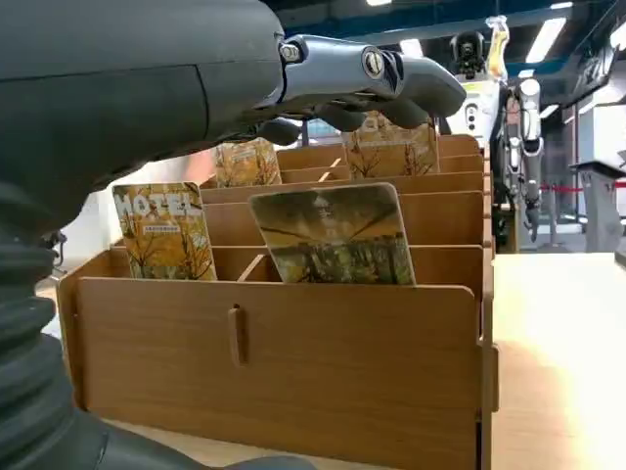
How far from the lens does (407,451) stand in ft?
0.485

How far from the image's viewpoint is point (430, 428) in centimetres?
14.4

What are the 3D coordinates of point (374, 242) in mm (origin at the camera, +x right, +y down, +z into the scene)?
(20, 2, 134)

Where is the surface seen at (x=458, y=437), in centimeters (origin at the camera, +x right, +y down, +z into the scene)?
(5.0, 6.9, 14.0)

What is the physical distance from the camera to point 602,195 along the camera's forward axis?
2.144 metres

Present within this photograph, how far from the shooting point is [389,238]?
13.2cm

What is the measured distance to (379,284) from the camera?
144 mm

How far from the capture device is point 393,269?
0.458 ft

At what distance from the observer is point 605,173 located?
2.139 metres

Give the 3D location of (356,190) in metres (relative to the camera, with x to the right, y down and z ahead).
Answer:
(0.013, -0.013, 0.124)

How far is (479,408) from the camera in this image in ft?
0.450

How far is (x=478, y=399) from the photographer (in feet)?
0.448
